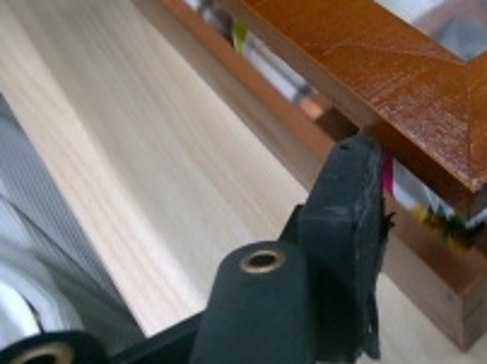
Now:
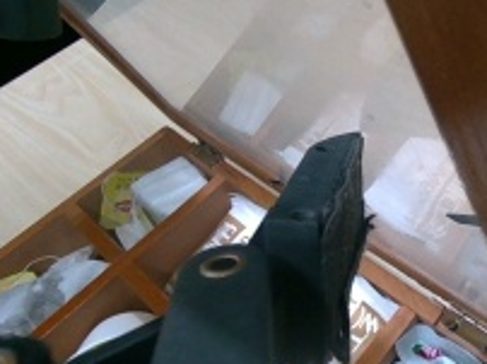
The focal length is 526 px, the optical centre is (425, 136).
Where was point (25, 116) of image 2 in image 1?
out of view
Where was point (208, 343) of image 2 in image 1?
on the gripper
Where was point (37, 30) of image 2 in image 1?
moved
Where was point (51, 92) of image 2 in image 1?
out of view
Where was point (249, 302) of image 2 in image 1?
on the gripper
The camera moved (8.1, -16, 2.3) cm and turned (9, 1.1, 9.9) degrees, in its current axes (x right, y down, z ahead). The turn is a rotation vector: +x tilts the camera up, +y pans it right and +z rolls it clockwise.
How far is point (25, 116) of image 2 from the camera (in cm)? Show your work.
Match in image 1: out of view, so can't triangulate
Depth: about 42.1 cm
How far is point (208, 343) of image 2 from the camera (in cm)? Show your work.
Match in image 1: it moves with the camera, so can't triangulate
Depth: about 5.5 cm
